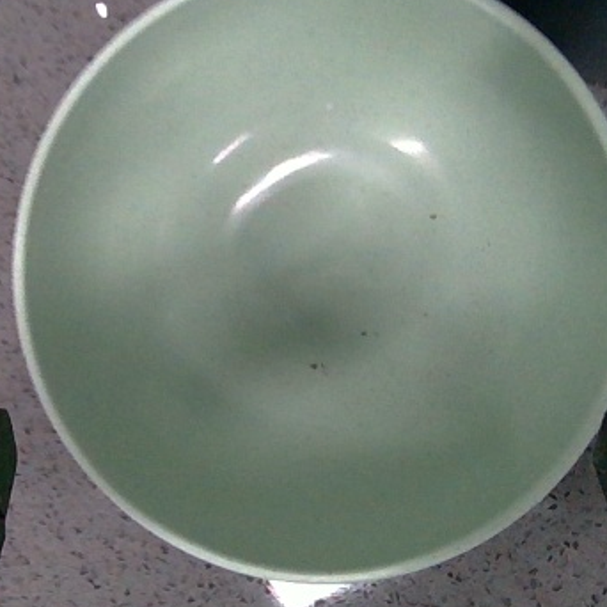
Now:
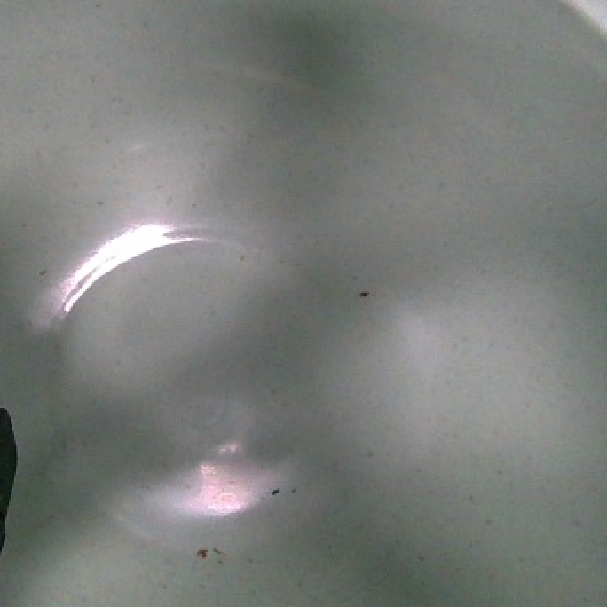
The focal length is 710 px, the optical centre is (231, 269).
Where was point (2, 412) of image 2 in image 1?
on the gripper
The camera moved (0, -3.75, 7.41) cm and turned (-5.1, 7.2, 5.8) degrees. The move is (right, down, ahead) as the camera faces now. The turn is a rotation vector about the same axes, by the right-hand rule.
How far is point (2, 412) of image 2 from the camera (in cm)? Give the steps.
Match in image 1: it moves with the camera, so can't triangulate
Depth by eye ≈ 10.2 cm
